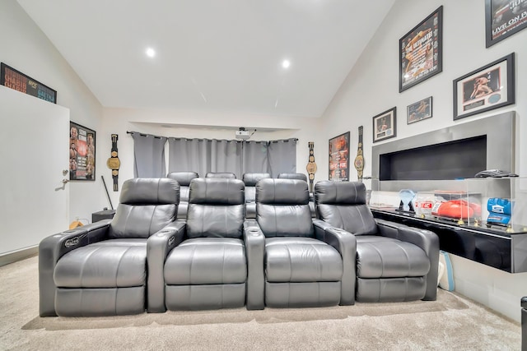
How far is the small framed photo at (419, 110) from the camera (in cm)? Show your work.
Endpoints: (432, 96), (407, 124)
True span ≈ 42.0 cm
Span in pixels = √((432 - 407)² + (124 - 96)²) = 38 px
Focal length ≈ 200 px
Distance from the camera = focal length · true span / span in pixels = 200 · 42.0 / 38 = 221.1 cm
